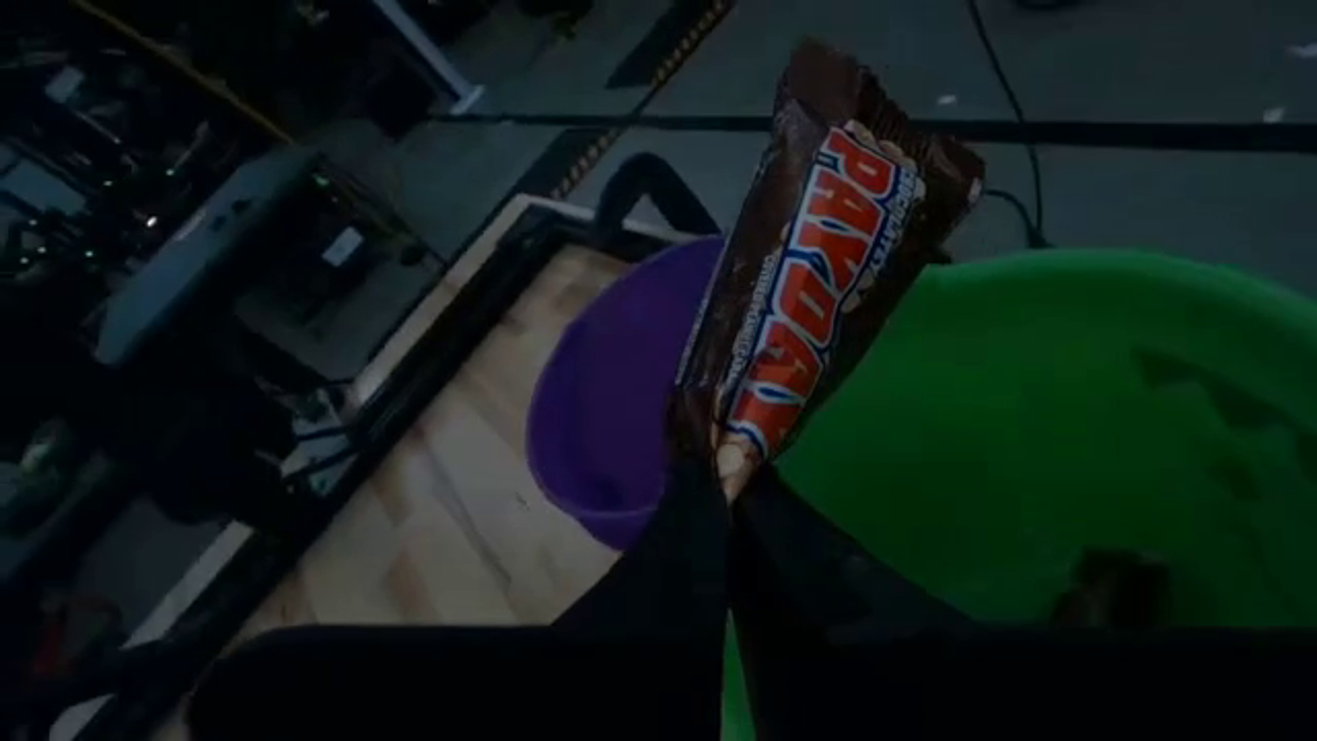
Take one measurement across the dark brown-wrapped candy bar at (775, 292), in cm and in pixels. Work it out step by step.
True span ≈ 6.6 cm
Opposite edges: (676, 444), (897, 107)
Span in the image = sqrt((897 - 676)^2 + (444 - 107)^2) = 403 px
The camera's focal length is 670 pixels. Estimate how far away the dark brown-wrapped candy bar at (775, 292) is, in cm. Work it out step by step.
Depth = focal length * true span / span in the image = 670 * 6.6 / 403 = 11.0 cm
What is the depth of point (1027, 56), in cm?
169.1
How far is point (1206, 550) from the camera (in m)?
0.205
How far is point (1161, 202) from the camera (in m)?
1.250
